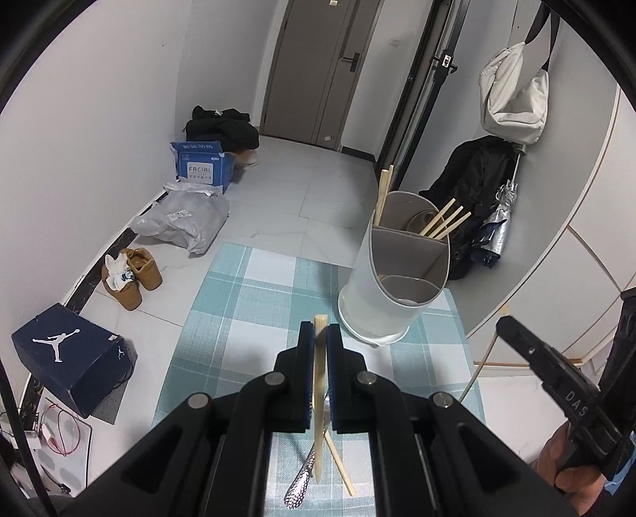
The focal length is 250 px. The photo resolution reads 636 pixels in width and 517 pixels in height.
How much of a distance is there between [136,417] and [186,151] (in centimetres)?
119.1

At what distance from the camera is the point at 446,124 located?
839mm

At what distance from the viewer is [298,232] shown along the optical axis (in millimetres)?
1193

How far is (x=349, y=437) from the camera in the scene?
0.235m

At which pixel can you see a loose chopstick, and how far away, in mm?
(338, 463), 208 mm

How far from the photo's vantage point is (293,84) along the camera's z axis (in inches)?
74.05

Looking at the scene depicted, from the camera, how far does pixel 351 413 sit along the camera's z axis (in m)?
0.068

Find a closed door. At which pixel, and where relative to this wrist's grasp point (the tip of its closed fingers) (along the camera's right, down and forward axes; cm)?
(314, 72), offset (-2.9, -194.5, 164.7)

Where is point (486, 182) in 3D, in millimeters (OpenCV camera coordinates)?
(401, -211, 453)

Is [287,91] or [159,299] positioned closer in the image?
[159,299]

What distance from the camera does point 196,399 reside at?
2.56 inches

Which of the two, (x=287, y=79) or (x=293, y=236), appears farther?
(x=287, y=79)

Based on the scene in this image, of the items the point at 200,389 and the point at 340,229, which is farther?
the point at 340,229

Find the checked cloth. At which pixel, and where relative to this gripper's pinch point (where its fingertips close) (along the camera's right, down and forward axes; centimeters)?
(247,318), offset (-9.4, 2.8, 18.3)

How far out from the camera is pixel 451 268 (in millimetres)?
592

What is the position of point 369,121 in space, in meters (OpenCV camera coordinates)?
(0.513, -1.492, 2.084)

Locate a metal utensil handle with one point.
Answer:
[300,483]

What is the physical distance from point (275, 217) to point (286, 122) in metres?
1.579

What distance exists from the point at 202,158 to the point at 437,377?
1.329 meters

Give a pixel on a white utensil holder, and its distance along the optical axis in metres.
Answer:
(392, 278), 0.267 metres

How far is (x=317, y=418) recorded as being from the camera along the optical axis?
0.390ft

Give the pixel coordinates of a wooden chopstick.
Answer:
(318, 398)

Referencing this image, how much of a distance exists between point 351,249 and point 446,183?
2.056 ft
